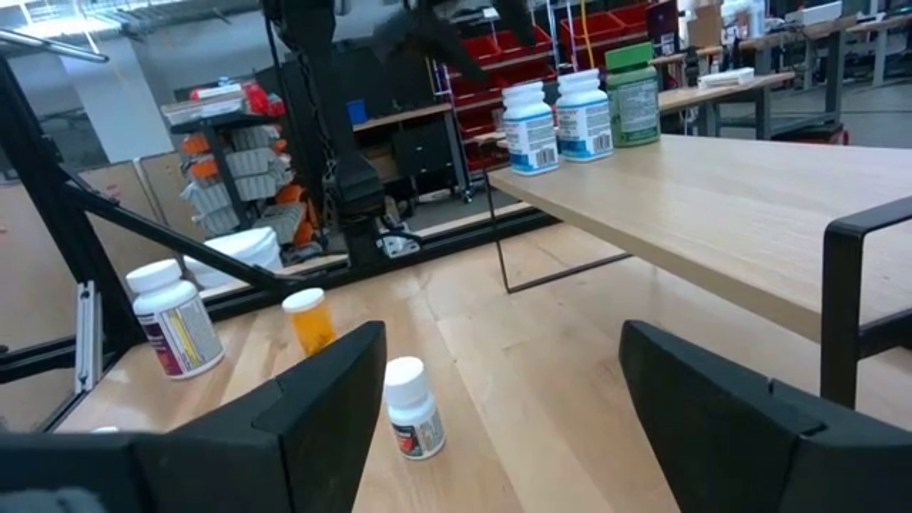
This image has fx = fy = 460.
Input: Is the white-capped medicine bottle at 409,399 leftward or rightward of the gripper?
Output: Left
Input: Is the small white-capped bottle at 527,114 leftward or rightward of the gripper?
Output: Right
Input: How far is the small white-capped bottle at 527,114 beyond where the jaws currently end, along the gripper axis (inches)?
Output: 13.5 inches
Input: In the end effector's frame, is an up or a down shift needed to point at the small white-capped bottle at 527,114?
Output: Up
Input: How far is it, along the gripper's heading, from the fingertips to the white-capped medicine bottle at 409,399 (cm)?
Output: 16.2 centimeters
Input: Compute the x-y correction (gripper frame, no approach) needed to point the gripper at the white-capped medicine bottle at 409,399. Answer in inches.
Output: 1.7 inches to the left, 5.6 inches down
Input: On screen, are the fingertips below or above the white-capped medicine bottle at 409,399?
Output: Above
